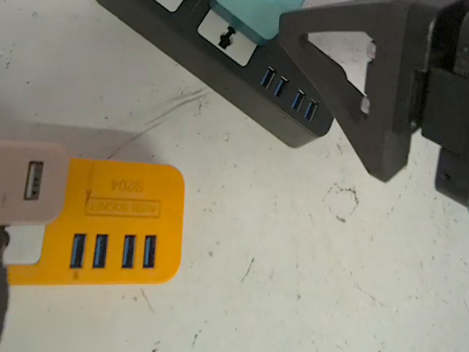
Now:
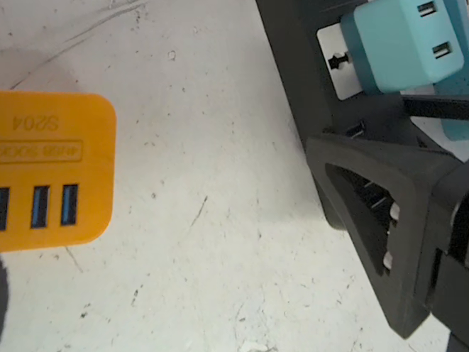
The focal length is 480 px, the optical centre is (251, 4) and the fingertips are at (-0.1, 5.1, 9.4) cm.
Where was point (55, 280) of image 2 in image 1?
[133, 317]
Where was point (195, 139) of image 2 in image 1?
[244, 208]
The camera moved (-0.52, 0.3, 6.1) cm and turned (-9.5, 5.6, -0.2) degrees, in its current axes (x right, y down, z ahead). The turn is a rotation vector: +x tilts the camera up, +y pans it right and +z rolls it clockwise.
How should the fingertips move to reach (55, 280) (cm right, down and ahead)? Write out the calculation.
Same point in image 1: (133, 317)
Lens distortion: small, but non-square pixels can throw off triangulation
Depth ≈ 18.4 cm
Right of the camera ≈ -7.5 cm
Down from the camera ≈ 9.9 cm
Offset = (right, down, depth) - fingertips = (-7.5, 9.9, 18.4) - (-0.1, 5.1, 9.4) = (-7.4, 4.8, 9.0) cm
Would the fingertips close on that exact spot? no
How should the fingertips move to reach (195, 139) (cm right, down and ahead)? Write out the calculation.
Same point in image 1: (244, 208)
Lens distortion: small, but non-square pixels can throw off triangulation
Depth ≈ 22.5 cm
Right of the camera ≈ -2.6 cm
Down from the camera ≈ 5.9 cm
Offset = (right, down, depth) - fingertips = (-2.6, 5.9, 22.5) - (-0.1, 5.1, 9.4) = (-2.5, 0.8, 13.1) cm
Would the fingertips close on that exact spot? no
